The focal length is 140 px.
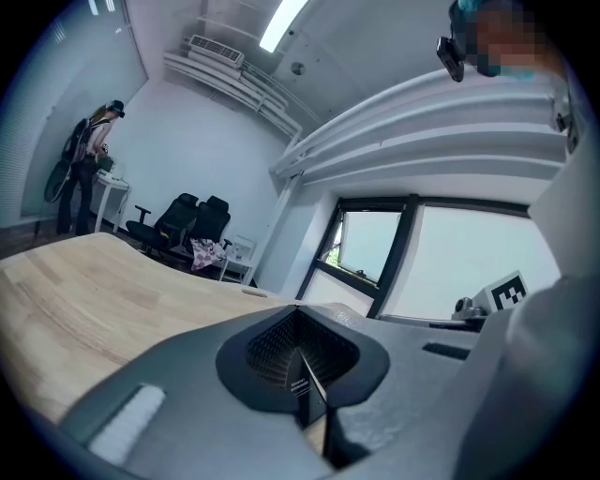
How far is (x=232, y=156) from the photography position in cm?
202.5

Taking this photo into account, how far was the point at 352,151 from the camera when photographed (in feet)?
3.821

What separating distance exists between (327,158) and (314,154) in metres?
0.196

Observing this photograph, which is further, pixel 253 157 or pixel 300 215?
pixel 253 157

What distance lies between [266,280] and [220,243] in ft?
2.923

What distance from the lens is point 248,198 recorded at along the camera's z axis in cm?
229.6

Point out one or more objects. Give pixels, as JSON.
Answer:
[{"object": "person", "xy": [95, 141]}]

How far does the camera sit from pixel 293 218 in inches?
82.34

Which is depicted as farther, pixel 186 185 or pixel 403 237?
pixel 186 185

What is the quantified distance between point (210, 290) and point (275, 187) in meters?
2.360

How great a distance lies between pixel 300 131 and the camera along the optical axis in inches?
81.06

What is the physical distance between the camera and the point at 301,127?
2032 mm

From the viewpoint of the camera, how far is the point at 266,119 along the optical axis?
216.0 centimetres

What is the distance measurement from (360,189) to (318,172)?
2.378ft

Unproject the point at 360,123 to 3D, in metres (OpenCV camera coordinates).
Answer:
(0.503, -0.957, 0.933)

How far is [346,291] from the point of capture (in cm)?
134.2

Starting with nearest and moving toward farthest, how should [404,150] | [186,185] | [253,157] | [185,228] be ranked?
1. [404,150]
2. [185,228]
3. [186,185]
4. [253,157]

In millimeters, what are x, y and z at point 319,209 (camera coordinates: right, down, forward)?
(236, -352, 1691)
